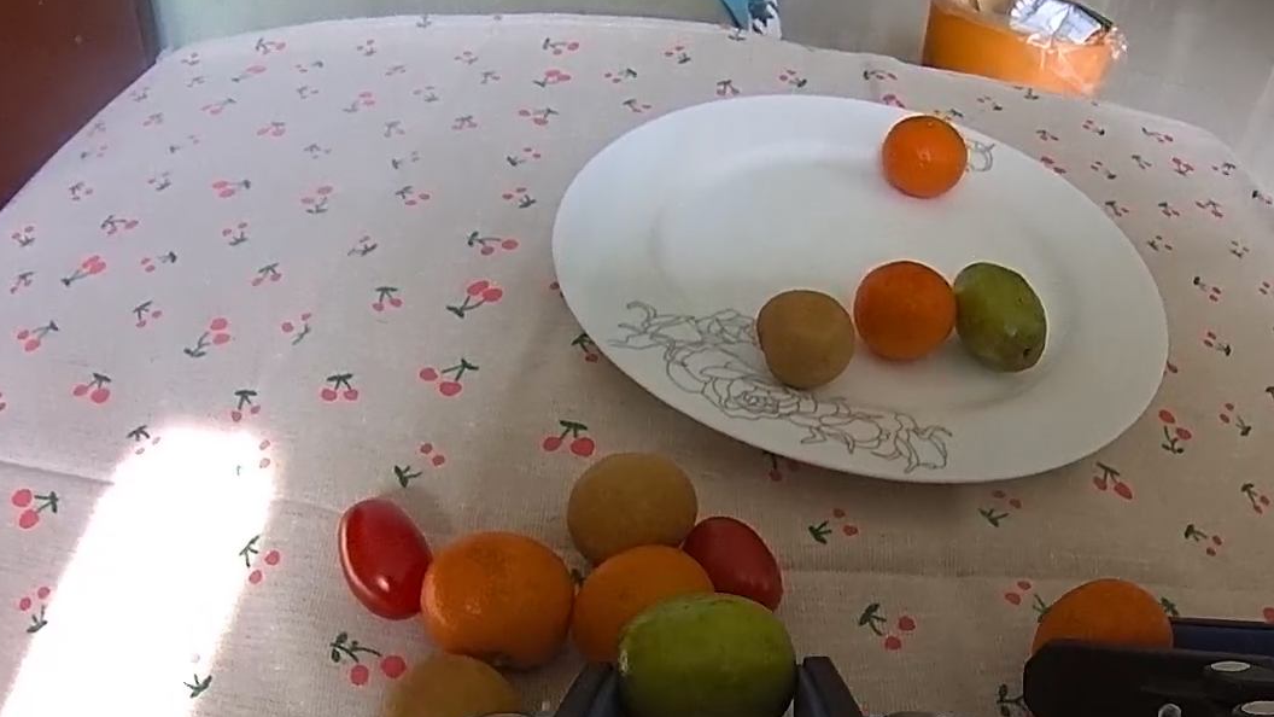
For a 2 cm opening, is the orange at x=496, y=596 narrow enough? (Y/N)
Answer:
N.
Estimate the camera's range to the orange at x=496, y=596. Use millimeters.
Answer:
178 mm.
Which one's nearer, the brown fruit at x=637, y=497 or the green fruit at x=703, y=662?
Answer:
The green fruit.
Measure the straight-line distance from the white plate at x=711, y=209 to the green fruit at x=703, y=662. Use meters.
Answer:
0.207 m.
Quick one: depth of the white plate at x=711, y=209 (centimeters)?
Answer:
30.9 cm.
